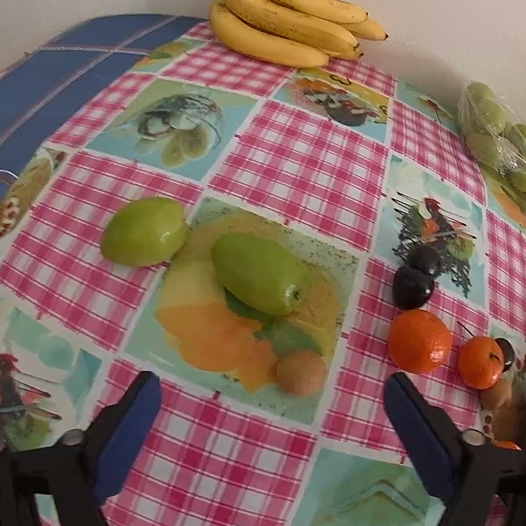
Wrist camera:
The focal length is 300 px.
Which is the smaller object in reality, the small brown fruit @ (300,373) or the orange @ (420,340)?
the small brown fruit
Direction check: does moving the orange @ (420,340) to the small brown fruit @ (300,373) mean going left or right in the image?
left
